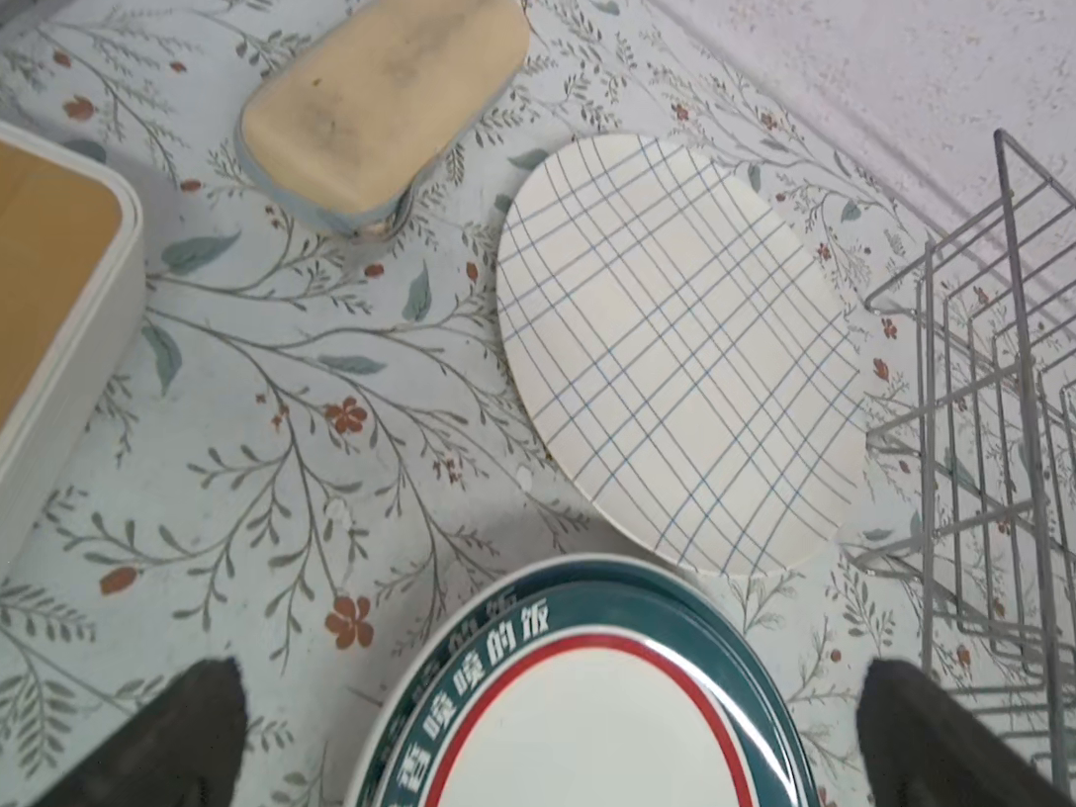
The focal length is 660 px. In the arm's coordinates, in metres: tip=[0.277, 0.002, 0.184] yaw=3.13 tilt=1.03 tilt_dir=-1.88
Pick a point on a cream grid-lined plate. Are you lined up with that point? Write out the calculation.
Cream grid-lined plate: at (675, 346)
Where the gripper would land if lowered vertically: (327, 704)
Gap right in the image ≈ 0.166 m
Gap up in the image ≈ 0.165 m
Image right, in the arm's axes = (cos(yaw), sin(yaw)) = (cos(3.13), sin(3.13)) = (-1.000, 0.012)
Image up, in the arm's axes = (-sin(yaw), cos(yaw)) = (-0.012, -1.000)
Move = gap right × image right + gap up × image up = 0.166 × (-1.000, 0.012) + 0.165 × (-0.012, -1.000) = (-0.168, -0.163) m
Target = tip + move = (0.277, 0.002) + (-0.168, -0.163) = (0.109, -0.161) m
Length of the move = √((-0.168)² + (-0.163)²) = 0.234 m
Lined up (within 0.02 m)? 0.234 ≥ 0.02, so no
